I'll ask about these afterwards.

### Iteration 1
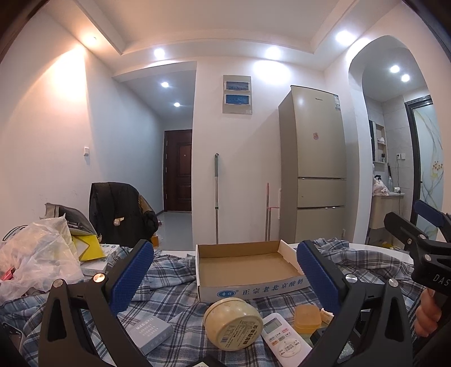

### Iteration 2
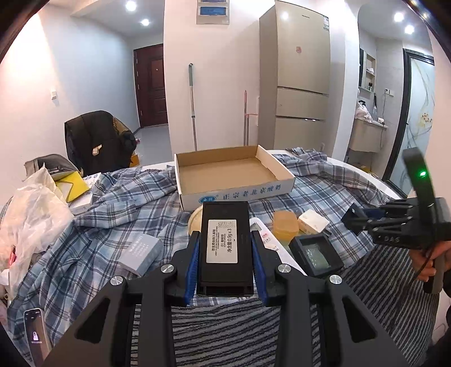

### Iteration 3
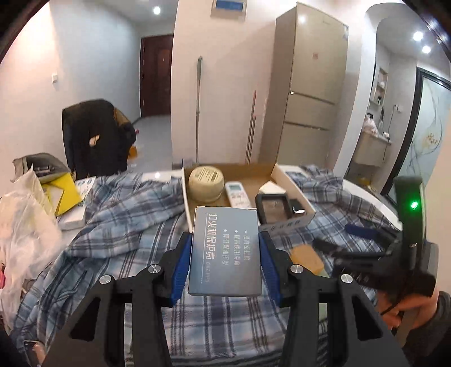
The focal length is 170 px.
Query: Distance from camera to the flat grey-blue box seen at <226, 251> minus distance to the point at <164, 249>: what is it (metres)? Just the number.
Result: -0.15
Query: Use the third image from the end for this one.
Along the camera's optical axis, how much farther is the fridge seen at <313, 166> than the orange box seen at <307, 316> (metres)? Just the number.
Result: 1.10
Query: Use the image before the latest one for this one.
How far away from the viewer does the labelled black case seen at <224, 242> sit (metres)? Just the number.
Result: 0.10
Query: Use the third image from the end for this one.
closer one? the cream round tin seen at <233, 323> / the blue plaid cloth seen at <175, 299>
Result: cream round tin
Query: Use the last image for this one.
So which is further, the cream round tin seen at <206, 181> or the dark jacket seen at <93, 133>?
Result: dark jacket
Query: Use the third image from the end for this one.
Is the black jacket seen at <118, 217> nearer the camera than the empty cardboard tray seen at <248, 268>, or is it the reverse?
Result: empty cardboard tray
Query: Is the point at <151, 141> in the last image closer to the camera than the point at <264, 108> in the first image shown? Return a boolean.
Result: False
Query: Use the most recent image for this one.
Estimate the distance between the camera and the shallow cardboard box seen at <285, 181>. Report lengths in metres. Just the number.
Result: 0.40
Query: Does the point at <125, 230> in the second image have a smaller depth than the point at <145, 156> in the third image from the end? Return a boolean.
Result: True
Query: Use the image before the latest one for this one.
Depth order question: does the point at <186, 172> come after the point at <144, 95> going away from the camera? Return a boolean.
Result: False
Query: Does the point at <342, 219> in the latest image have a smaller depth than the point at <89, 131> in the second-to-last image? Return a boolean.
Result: True
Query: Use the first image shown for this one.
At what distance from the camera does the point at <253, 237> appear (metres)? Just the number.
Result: 1.80
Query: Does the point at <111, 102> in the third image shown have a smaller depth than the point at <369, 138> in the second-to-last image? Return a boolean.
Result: False
